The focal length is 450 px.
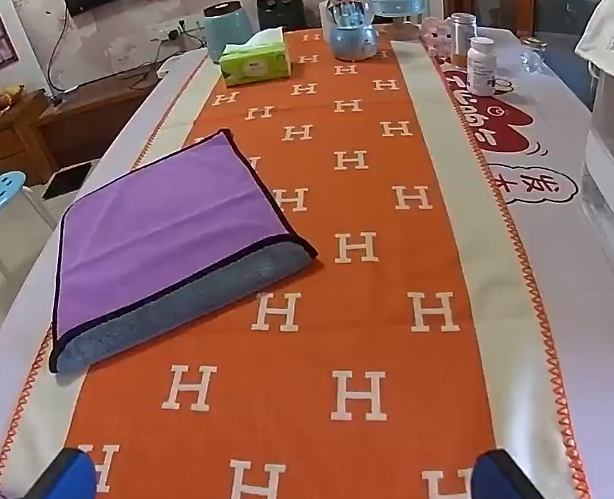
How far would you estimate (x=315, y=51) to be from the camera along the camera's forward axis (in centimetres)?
97.6

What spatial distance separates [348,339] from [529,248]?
228 mm

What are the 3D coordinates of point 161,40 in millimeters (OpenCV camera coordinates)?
(-810, -1244, 2317)

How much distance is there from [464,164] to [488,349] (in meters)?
0.294

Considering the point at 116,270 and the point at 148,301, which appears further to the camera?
the point at 116,270

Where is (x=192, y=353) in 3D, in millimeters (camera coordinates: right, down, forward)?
(-108, 96, 404)

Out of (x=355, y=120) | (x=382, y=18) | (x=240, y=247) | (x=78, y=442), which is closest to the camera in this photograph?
(x=78, y=442)

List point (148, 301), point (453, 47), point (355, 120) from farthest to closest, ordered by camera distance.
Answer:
point (453, 47) → point (355, 120) → point (148, 301)

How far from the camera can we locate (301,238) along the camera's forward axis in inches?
18.05

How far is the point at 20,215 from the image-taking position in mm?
2162

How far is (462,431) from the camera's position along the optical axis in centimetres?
31.3

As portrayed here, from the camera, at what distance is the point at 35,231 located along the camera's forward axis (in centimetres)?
200.7

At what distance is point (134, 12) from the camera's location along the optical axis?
2.185 metres

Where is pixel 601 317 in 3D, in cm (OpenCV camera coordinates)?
(29.1, 5.5, 37.1)

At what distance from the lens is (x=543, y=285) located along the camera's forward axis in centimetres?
41.0

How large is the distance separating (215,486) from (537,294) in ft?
1.127

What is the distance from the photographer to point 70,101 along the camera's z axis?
229.7 centimetres

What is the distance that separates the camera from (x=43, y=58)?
7.598 ft

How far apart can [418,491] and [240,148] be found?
0.538 m

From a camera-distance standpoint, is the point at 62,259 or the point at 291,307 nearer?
the point at 291,307

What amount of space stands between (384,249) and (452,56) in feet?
1.878

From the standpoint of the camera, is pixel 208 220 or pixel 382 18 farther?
pixel 382 18

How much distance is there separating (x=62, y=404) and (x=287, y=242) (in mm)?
281
